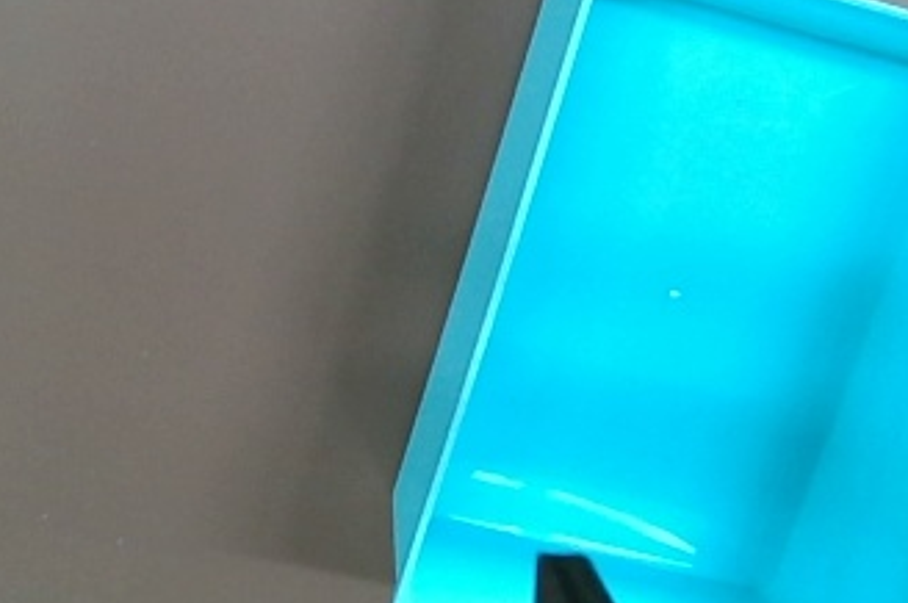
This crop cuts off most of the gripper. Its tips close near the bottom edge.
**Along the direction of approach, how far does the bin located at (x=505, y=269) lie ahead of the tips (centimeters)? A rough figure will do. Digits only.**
29

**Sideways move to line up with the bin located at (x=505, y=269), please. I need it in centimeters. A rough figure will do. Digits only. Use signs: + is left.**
-10

